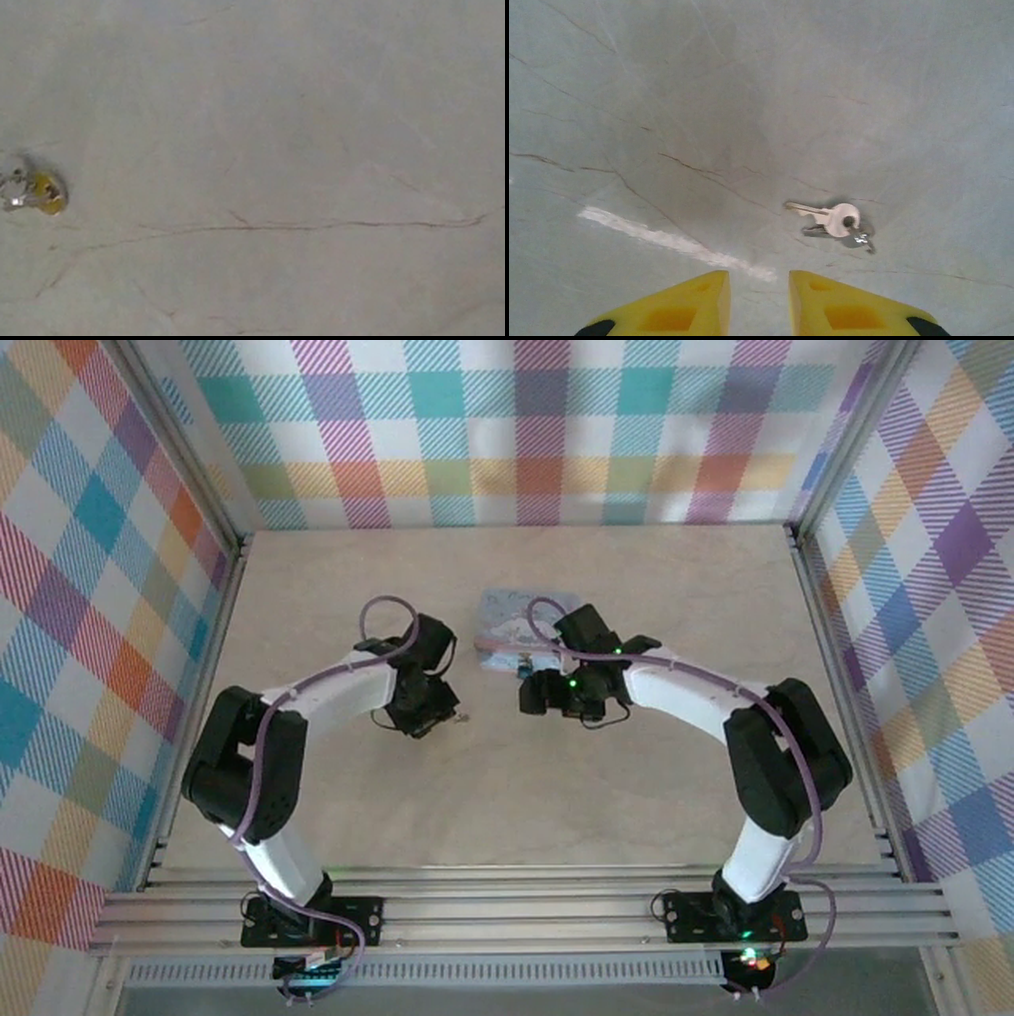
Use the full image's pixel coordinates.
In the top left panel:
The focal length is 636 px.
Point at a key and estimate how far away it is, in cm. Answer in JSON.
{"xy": [31, 188], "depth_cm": 19.8}
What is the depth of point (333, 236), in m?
0.154
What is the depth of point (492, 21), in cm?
12.8
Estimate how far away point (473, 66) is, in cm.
13.2
